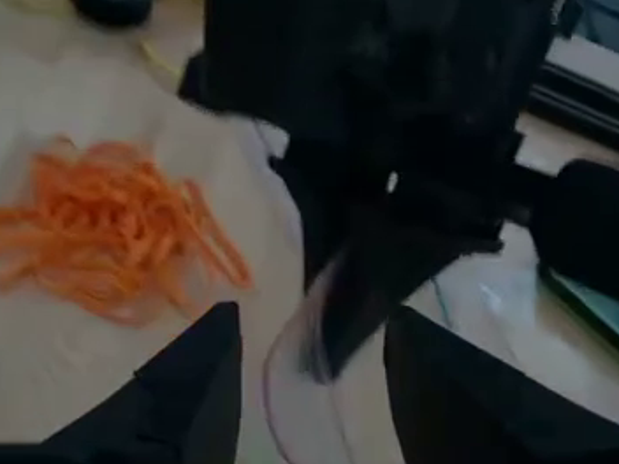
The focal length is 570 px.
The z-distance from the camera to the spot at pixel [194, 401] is 0.07 m.
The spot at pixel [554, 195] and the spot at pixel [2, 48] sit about 0.38 m from each other.
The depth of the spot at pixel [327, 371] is 0.21 m.
